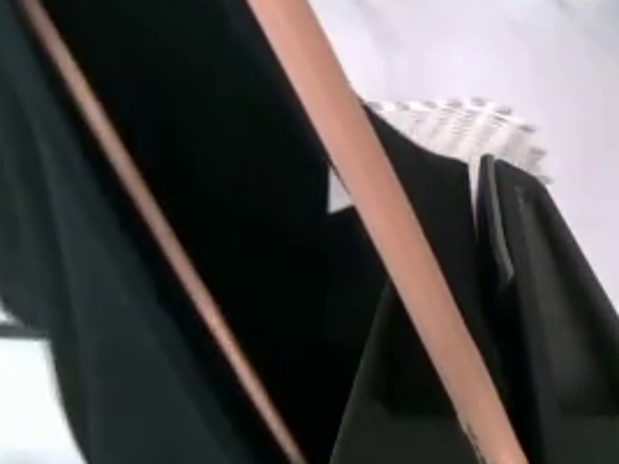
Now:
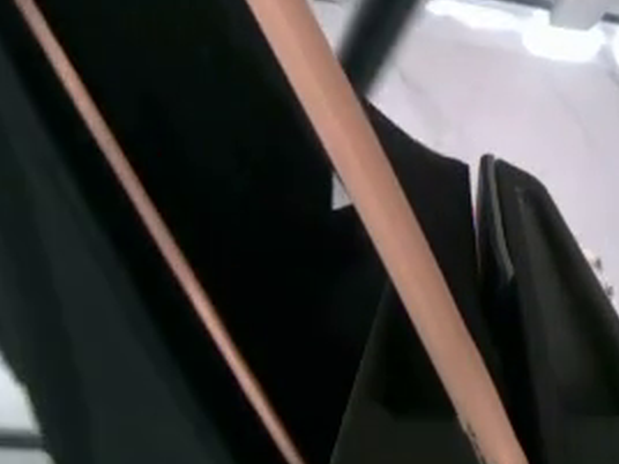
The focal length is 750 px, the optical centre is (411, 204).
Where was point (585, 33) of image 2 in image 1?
out of view
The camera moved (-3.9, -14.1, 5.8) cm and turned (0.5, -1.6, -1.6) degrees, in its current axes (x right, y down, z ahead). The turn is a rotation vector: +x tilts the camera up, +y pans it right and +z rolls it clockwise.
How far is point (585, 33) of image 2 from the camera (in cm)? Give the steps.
Same point in image 1: out of view, so can't triangulate
Estimated depth ~ 153.6 cm
